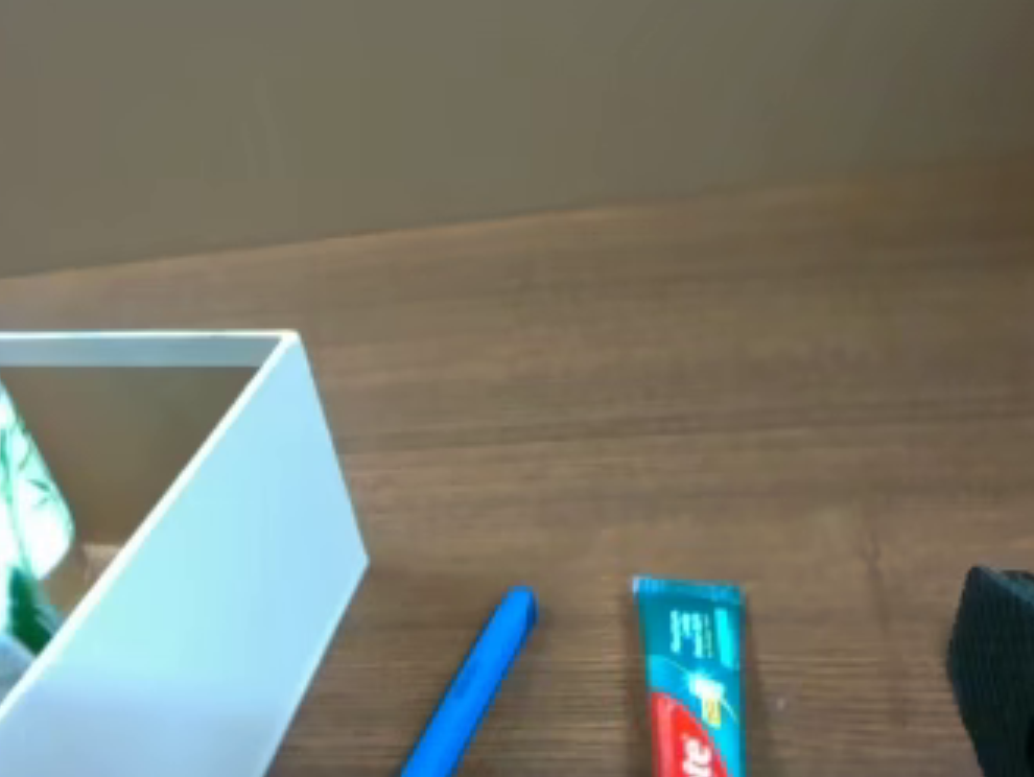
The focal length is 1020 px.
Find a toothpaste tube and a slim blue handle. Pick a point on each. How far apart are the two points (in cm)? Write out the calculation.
Toothpaste tube: pixel (694, 612), depth ≈ 32.1 cm
Slim blue handle: pixel (455, 722), depth ≈ 29.3 cm
Difference across the image ≈ 7.7 cm
Depth difference = 32.1 - 29.3 = 2.8 cm
Straight-line distance = √(difference across the image² + depth difference²) = √(7.7² + 2.8²) = 8.2 cm
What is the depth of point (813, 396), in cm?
42.5
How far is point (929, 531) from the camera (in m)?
0.346
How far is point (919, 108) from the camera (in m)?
0.588
